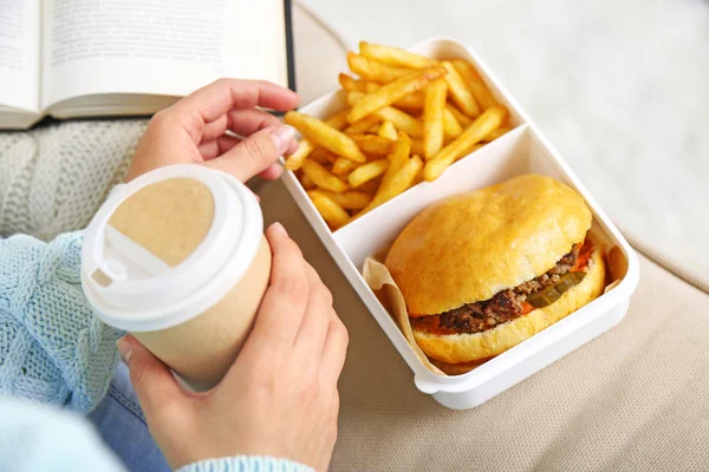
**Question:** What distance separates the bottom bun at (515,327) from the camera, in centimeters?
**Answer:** Approx. 55.2 centimeters.

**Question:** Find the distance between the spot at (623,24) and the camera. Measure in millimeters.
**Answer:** Approx. 795 millimeters.

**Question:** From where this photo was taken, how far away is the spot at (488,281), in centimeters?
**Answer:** Approx. 55.5 centimeters.

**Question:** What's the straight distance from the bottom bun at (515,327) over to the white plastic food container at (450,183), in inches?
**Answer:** Approx. 4.6 inches.

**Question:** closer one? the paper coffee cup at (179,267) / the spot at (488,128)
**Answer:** The paper coffee cup at (179,267).

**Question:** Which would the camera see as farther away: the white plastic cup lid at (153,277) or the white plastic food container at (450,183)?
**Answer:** The white plastic food container.

